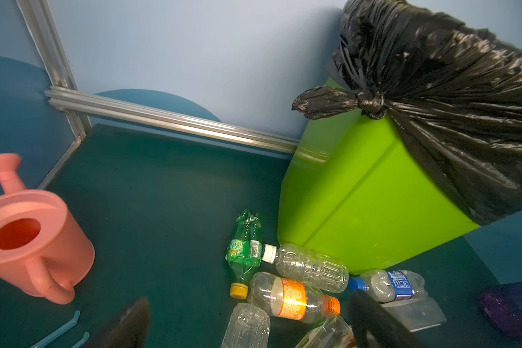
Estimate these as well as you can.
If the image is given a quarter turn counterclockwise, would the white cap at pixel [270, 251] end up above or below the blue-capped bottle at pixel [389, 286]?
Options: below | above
below
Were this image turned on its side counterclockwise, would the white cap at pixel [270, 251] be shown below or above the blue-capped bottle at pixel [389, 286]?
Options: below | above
below
